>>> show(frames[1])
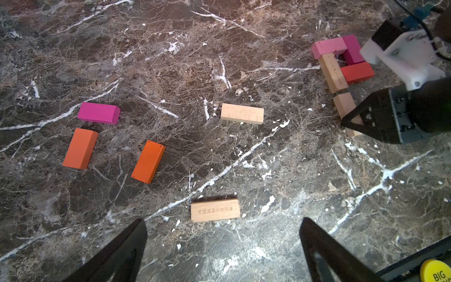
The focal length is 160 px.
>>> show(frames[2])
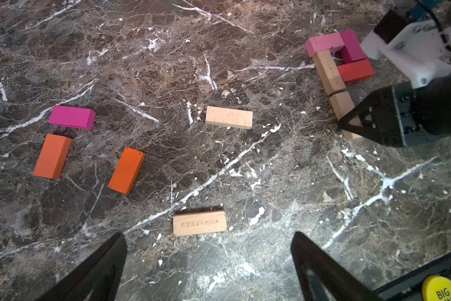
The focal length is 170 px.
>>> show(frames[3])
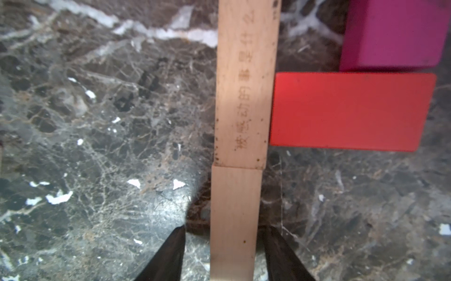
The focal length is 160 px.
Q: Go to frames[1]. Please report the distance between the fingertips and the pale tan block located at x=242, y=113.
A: 0.206 meters.
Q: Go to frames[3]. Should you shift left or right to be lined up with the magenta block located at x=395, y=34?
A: Right.
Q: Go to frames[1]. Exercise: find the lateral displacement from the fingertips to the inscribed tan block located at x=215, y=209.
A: Left: 0.009 meters.
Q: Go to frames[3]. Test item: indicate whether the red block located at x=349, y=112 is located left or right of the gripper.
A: Right.
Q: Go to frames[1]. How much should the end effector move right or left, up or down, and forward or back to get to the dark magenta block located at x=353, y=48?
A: Right: 0.266 meters, up: 0.093 meters, forward: 0.294 meters.
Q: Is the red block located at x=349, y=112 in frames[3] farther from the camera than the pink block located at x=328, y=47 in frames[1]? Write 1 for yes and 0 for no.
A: 0
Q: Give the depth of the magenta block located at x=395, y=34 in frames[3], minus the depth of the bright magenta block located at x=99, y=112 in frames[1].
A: -0.212 meters.
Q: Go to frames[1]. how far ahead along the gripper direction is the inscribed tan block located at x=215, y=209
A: 0.106 meters.
